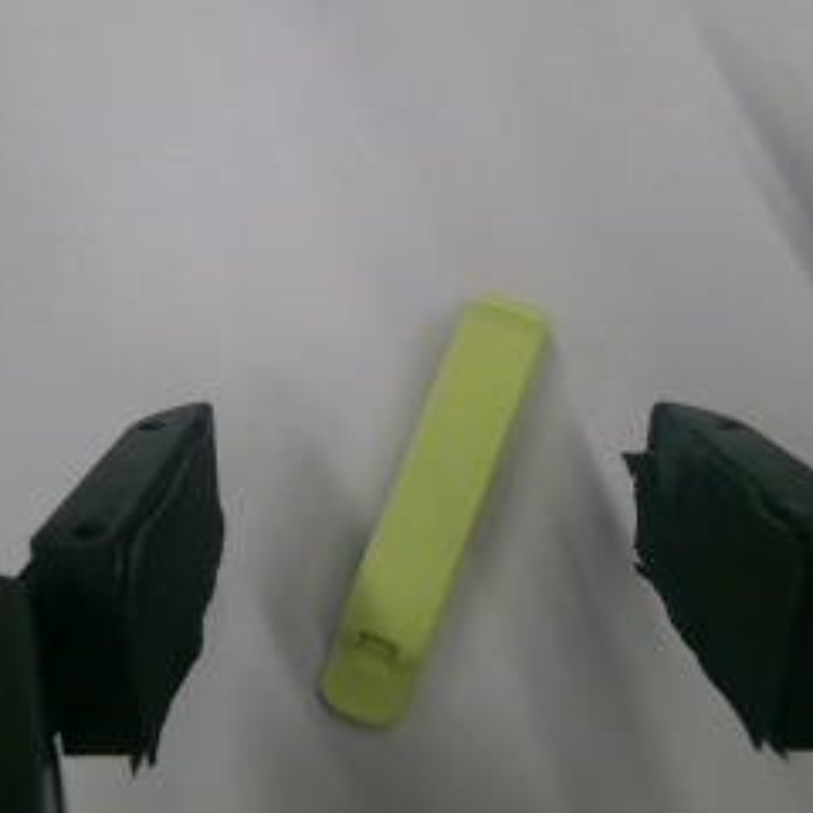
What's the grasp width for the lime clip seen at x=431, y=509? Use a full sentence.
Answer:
The physical width of the lime clip seen at x=431, y=509 comes out to 12 mm.
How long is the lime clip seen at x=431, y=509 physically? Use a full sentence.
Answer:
The span of the lime clip seen at x=431, y=509 along its longest direction is 68 mm.
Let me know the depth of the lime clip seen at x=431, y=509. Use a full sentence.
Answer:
The estimated depth of the lime clip seen at x=431, y=509 from the camera is 109 mm.
